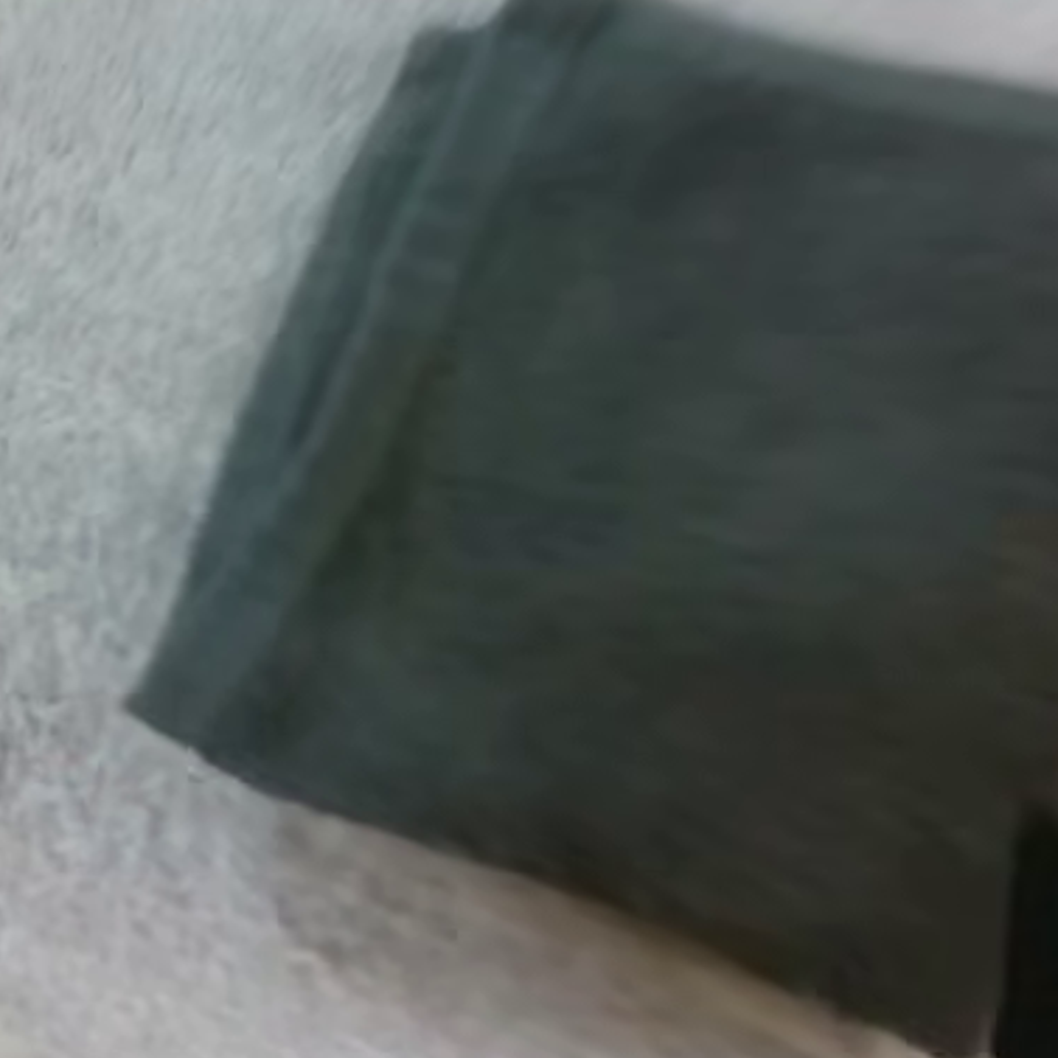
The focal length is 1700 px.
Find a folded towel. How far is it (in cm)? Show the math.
Position in the image: (697, 610)
Edges: (551, 882), (868, 63)
Apparent size = √((868 - 551)² + (882 - 63)²) = 878 px
True size ≈ 14.5 cm
Depth = focal length × true size / apparent size = 1700 × 14.5 / 878 = 28.1 cm
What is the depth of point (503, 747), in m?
0.29
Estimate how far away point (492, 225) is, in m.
0.30
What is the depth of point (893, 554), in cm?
27.4
